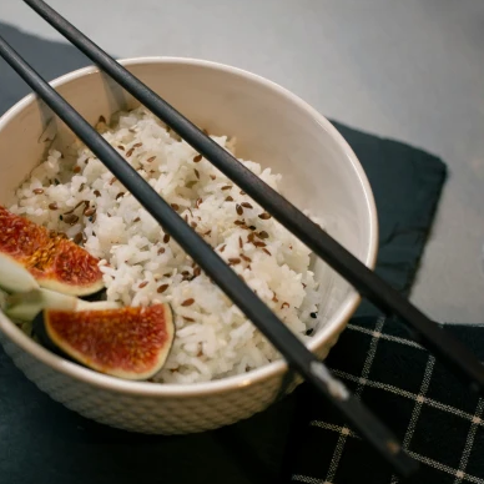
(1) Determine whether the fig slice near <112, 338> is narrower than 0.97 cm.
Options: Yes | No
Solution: No
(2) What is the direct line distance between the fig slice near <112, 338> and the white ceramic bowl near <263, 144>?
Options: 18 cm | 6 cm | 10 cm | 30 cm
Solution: 10 cm
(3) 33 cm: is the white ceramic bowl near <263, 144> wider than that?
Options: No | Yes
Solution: No
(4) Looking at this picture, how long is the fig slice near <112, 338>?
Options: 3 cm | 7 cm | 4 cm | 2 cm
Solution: 4 cm
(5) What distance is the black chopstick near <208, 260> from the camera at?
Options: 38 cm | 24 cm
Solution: 38 cm
